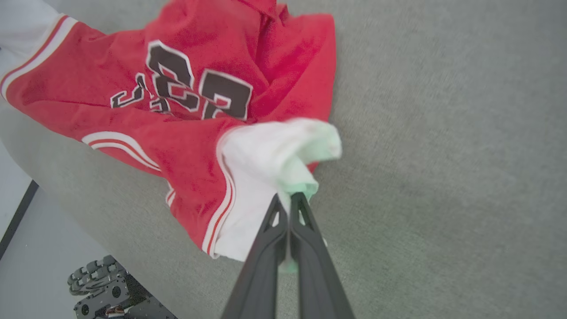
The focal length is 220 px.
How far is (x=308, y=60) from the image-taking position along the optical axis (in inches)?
8.63

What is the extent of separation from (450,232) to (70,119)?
38.6cm

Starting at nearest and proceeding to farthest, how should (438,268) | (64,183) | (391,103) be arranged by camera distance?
(438,268) < (391,103) < (64,183)

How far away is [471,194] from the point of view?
187 millimetres

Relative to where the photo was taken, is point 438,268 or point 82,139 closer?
point 438,268

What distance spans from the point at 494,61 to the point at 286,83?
218 mm

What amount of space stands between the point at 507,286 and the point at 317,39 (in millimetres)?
271

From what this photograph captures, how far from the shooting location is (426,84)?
220 millimetres

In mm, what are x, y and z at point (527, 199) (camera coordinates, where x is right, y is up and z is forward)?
(210, -35, 179)

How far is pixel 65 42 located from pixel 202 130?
207 mm

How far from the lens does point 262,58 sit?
22.7 centimetres

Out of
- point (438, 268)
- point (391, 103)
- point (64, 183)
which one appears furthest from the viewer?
point (64, 183)

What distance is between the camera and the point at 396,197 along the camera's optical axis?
0.196m

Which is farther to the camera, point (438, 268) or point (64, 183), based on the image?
point (64, 183)

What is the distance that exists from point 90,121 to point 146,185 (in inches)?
3.51

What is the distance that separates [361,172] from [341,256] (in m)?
0.079

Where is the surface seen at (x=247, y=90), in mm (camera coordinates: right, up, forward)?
(-33, 65, 207)

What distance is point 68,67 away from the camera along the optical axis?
0.235 m

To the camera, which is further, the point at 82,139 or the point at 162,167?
the point at 82,139

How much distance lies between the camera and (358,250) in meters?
0.194

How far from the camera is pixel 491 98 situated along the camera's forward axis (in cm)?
20.7

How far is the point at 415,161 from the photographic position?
0.658 ft

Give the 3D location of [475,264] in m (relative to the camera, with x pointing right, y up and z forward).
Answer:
(0.158, -0.087, 0.174)
